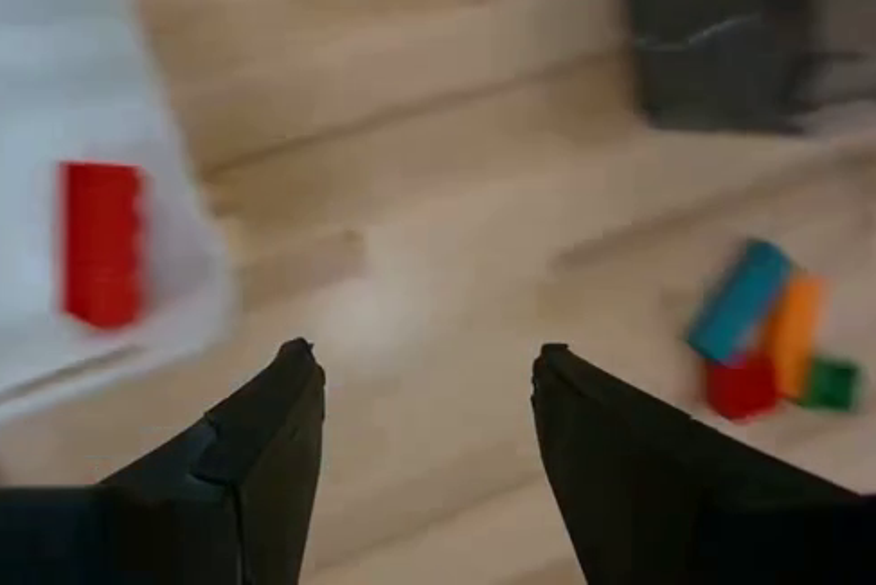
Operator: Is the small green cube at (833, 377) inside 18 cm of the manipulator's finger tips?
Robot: no
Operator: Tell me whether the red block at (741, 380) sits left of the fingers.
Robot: no
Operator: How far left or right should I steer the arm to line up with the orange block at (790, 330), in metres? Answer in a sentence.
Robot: The sideways correction needed to align the end effector with the orange block at (790, 330) is 0.232 m to the right.
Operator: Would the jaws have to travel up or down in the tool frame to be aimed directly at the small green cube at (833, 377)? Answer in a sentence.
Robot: In the gripper frame, the vertical direction toward the small green cube at (833, 377) is down.
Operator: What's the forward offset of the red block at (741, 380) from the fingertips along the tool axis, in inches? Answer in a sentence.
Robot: Ignoring sideways offset, the red block at (741, 380) is ahead of the fingertips along the gripper's pointing direction by 7.7 in.
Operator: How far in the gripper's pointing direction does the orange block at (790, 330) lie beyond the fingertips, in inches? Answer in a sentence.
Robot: Looking down the gripper's axis, the fingertips are behind the orange block at (790, 330) by 8.3 in.
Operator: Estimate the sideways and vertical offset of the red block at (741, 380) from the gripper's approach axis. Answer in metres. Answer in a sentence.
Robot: The sideways and vertical offset from the gripper's axis to the red block at (741, 380) is 0.199 m to the right and 0.120 m down.
